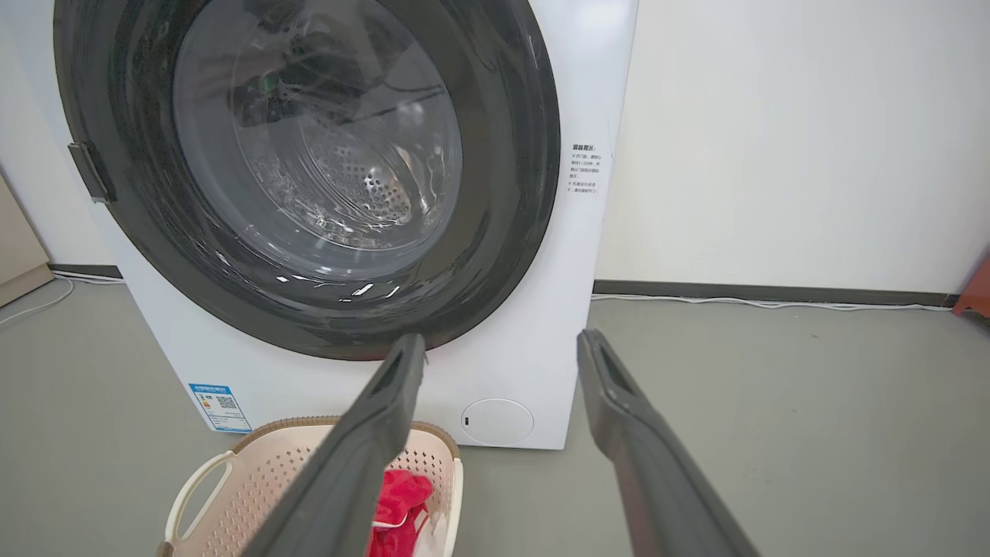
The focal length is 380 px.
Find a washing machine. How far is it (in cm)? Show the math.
Pixel: (342, 153)
Endpoints: (97, 224), (601, 224)
Size in pixels = 601 - 97 = 504 px
Physical size ~ 62.6 cm
Depth = focal length * physical size / size in pixels = 380 * 62.6 / 504 = 47.2 cm
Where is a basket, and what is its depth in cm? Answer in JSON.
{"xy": [266, 459], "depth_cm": 54.6}
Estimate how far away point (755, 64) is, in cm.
71.7
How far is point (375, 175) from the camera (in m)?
0.46
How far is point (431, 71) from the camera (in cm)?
38.0
